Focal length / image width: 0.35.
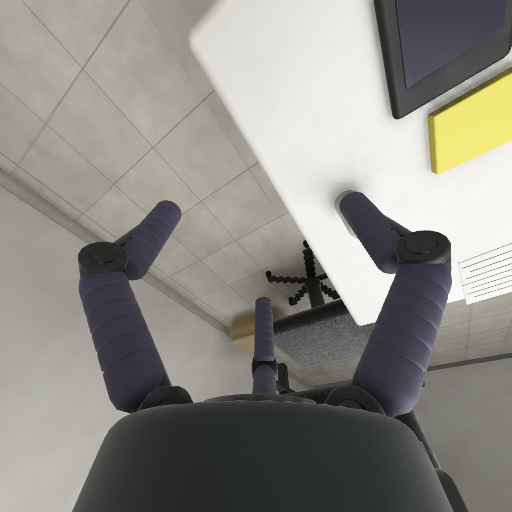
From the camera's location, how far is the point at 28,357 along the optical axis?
907 mm

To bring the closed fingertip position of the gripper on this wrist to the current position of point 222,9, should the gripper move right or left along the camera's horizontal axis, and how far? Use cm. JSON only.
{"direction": "left", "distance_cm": 4.3}

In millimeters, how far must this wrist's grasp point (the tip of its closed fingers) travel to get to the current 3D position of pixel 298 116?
274

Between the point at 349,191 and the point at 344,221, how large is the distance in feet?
0.222

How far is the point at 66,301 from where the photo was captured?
3.620 ft

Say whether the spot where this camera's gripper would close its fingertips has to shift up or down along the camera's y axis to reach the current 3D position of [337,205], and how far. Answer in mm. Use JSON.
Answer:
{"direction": "up", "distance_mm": 89}

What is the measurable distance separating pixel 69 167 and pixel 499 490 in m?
4.707

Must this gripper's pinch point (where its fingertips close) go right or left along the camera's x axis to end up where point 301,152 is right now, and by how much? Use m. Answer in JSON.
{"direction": "right", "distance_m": 0.073}

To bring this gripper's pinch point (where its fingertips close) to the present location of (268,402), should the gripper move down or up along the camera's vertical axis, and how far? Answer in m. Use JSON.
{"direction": "down", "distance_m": 0.032}

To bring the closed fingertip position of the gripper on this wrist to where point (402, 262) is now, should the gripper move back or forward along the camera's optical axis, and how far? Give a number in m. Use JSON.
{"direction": "back", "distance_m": 0.064}

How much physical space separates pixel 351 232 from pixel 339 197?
0.087 metres

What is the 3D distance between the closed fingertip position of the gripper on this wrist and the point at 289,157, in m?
0.270

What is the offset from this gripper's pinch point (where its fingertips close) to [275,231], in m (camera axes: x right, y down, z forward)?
(0.128, -0.159, 1.210)

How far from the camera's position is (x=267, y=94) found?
0.933ft

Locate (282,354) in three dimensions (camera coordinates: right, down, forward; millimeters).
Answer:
(350, 1302, 2628)

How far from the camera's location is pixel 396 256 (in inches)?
2.73

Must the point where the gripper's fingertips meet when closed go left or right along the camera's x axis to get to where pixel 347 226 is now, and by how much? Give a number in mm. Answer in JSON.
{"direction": "right", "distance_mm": 150}

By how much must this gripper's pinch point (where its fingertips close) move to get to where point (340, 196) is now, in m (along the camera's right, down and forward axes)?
(0.156, -0.106, 0.244)

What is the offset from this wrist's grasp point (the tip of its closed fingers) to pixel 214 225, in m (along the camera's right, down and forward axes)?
(-0.278, -0.196, 1.186)

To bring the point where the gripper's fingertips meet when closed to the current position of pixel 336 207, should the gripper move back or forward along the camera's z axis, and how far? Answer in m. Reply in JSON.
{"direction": "forward", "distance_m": 0.250}
